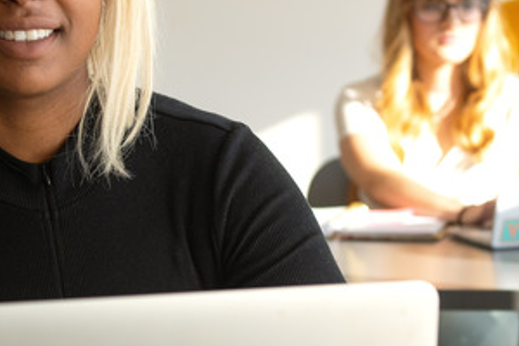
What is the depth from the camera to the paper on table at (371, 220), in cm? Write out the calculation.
Edge pixels: (317, 220), (444, 223)
Real size across the line of sight: about 24.4 cm
Size in pixels = sqrt((444 - 317)^2 + (223 - 220)^2) = 127 px
Focal length: about 1510 px
Distance from the camera = focal length * real size / size in pixels = 1510 * 24.4 / 127 = 290.1 cm
